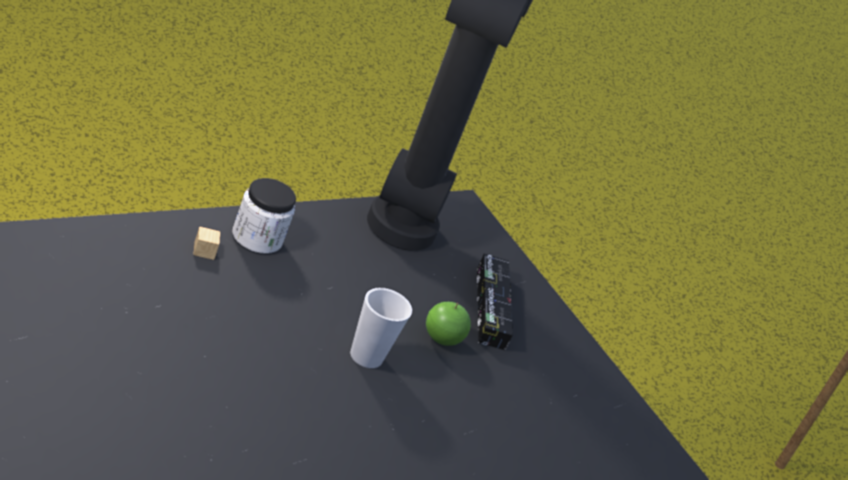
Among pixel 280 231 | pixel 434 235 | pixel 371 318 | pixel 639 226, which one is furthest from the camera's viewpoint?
pixel 639 226

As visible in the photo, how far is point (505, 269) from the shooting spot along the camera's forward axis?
2.845 metres

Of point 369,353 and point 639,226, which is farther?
point 639,226

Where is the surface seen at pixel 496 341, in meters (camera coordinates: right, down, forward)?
(0.117, 0.164, 2.712)

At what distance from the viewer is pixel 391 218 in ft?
9.348

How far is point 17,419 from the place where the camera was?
7.334 ft

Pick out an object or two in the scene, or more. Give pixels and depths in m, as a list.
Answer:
- box (494, 302): 2.758 m
- jar (264, 215): 2.656 m

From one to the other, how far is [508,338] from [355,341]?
283 millimetres

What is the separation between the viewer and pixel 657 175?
5.346 m

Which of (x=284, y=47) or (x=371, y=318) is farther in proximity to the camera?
(x=284, y=47)

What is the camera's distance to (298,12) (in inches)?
212.21

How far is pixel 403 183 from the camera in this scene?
2.799 meters

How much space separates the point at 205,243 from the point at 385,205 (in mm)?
375

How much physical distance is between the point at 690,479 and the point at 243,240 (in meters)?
0.803

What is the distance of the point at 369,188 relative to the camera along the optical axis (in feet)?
15.491

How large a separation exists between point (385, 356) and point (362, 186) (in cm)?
217.2

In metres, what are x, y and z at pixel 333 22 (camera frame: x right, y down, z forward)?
(-0.293, -0.703, 5.417)

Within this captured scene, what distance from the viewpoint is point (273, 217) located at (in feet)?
8.724
